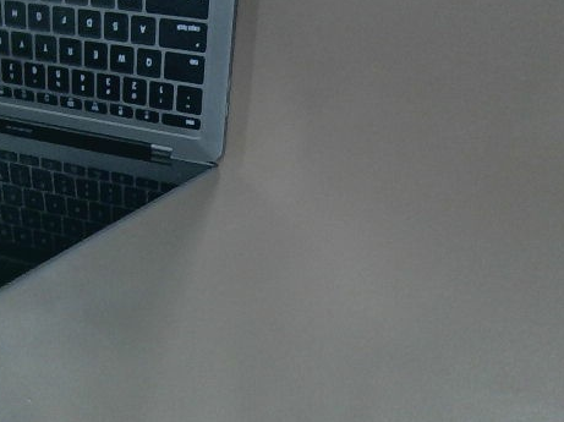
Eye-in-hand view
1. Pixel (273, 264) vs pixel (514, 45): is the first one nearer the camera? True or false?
False
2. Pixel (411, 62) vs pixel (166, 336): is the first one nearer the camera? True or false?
True
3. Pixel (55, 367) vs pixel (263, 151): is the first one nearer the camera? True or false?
False
